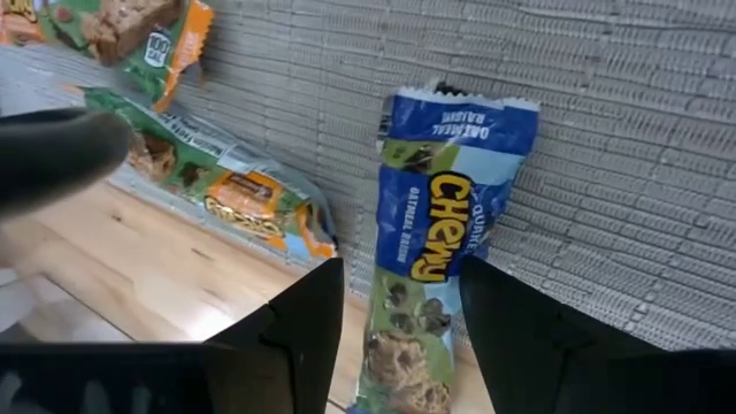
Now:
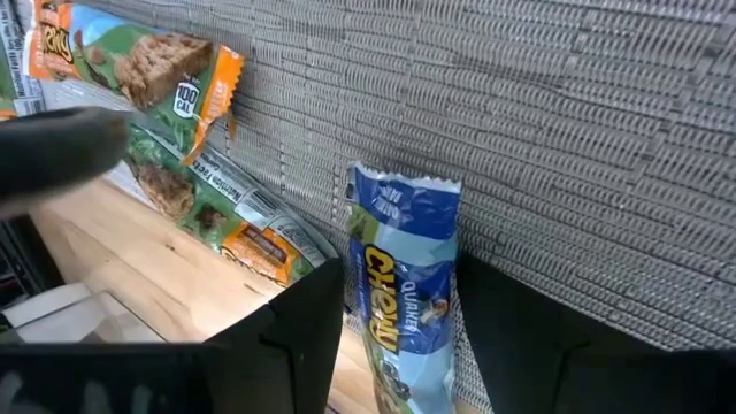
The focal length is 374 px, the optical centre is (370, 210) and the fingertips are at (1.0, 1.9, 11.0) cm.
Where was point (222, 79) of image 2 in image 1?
[193, 30]
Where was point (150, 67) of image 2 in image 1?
[121, 18]
